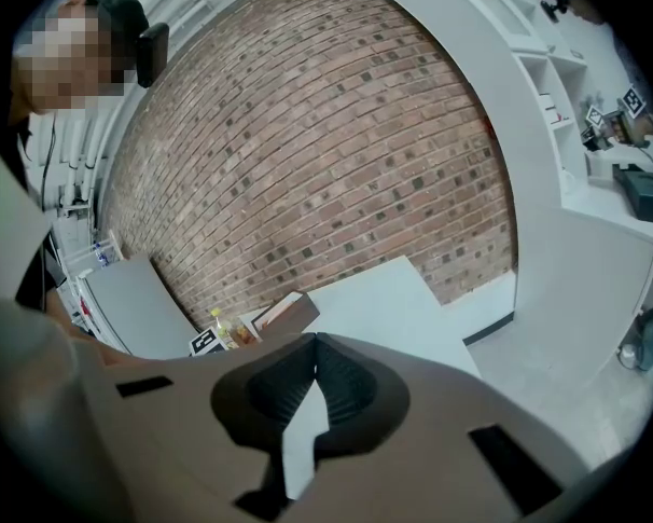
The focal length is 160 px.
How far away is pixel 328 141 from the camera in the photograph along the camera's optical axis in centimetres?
52.6

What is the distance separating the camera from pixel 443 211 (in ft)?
1.861

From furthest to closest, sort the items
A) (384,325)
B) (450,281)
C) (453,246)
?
(450,281), (453,246), (384,325)

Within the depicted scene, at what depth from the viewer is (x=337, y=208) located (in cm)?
62.2

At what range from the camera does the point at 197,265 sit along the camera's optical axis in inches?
33.20

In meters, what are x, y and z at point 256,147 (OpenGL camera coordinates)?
(-0.287, 0.473, -0.557)

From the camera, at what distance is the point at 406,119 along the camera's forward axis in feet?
1.479

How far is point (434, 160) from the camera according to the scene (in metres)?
0.496

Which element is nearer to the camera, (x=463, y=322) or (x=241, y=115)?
(x=241, y=115)

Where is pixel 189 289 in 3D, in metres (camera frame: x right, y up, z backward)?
(-0.970, -0.209, -0.943)

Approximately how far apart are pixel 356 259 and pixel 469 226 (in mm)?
523

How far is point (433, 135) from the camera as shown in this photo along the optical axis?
45.9 cm

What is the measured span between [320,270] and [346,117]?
63.7 centimetres

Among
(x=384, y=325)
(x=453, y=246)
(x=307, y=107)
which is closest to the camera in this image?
(x=384, y=325)

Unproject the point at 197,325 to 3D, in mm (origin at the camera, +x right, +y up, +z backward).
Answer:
(-1054, -537, -1089)

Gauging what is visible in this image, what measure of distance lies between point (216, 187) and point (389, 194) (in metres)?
0.779

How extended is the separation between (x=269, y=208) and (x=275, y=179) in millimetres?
125

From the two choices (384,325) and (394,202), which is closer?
(384,325)

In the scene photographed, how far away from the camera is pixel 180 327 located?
90.9cm

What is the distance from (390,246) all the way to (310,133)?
1.807 ft

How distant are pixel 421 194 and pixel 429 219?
0.105 meters

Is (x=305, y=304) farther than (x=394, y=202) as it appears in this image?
No

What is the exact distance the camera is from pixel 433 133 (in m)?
0.454
